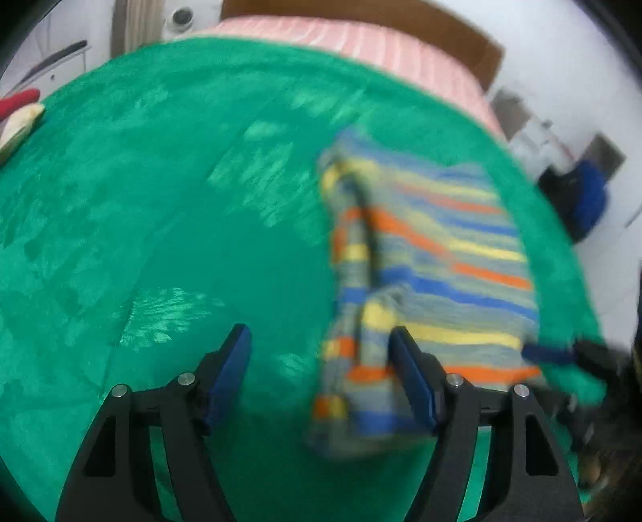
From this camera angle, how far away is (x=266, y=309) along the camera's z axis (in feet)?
0.44

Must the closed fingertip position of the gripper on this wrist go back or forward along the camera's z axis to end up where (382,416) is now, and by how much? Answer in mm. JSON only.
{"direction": "back", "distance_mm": 35}

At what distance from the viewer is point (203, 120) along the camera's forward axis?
0.22 metres

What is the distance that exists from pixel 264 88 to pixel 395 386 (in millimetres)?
396

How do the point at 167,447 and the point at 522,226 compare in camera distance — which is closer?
the point at 167,447

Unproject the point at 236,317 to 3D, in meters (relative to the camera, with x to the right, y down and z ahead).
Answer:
(-0.044, 0.028, 0.127)

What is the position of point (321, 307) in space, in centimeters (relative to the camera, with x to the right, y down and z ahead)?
(0.2, 2.4, 14.5)

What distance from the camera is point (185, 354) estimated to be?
10.9 centimetres

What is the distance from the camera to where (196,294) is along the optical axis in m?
0.13

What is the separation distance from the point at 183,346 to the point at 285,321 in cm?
5.8

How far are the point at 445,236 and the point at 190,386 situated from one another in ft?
0.62

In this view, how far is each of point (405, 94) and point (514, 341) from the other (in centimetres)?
66.5

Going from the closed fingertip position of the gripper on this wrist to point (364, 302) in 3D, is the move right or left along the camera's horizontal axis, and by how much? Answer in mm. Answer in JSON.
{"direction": "right", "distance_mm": 26}

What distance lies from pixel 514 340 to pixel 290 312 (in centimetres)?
16.3

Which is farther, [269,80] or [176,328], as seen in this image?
[269,80]

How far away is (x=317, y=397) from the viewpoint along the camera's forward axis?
0.11 metres

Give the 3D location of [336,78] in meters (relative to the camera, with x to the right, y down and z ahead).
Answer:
(0.040, -0.406, 0.427)

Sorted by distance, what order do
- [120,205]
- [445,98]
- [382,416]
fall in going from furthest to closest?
1. [445,98]
2. [120,205]
3. [382,416]

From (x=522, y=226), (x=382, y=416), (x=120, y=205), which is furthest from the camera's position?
(x=522, y=226)

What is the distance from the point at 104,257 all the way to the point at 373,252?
0.18 metres

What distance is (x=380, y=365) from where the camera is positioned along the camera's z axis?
0.11 metres

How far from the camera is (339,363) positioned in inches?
4.58

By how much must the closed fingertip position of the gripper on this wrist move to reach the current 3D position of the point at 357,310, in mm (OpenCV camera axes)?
(21, -11, 1)

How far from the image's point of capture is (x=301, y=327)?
13.5 cm

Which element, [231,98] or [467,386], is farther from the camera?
[231,98]

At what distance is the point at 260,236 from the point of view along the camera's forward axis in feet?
0.52

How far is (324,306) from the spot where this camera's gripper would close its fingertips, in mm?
19
